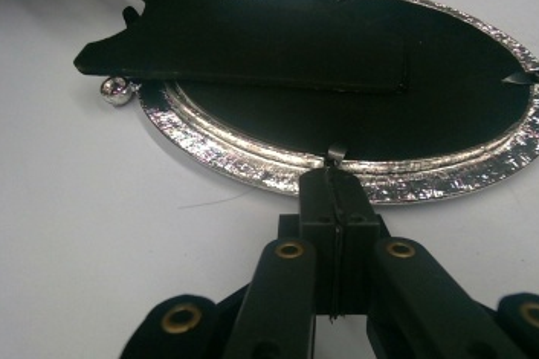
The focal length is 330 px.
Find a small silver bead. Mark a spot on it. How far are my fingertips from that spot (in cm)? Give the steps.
Where the fingertips would meet: at (323, 201), depth ≈ 11.2 cm
Small silver bead: at (116, 92), depth ≈ 13.6 cm
Forward = object depth - fingertip depth = 13.6 - 11.2 = 2.4 cm
Right of the fingertips ≈ -8.3 cm
Down from the fingertips ≈ -4.3 cm
Total distance = sqrt(forward^2 + right^2 + down^2) = sqrt(2.4^2 + (-8.3)^2 + (-4.3)^2) = 9.7 cm
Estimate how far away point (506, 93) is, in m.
0.14
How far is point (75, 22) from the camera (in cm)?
16.6
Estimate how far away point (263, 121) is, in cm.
10.9
